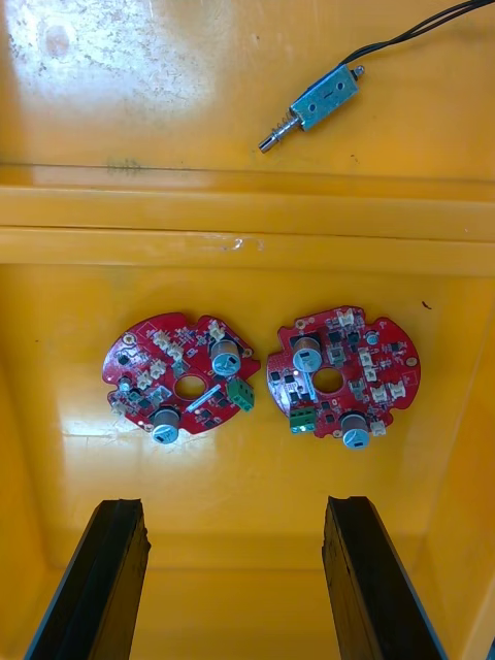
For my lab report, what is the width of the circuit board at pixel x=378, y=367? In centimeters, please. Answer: 9.1 centimeters
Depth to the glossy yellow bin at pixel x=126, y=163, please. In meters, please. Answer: 0.210 meters
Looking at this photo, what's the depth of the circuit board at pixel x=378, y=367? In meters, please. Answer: 0.240 meters
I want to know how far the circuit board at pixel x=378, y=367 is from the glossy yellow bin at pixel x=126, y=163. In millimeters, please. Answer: 181 millimeters
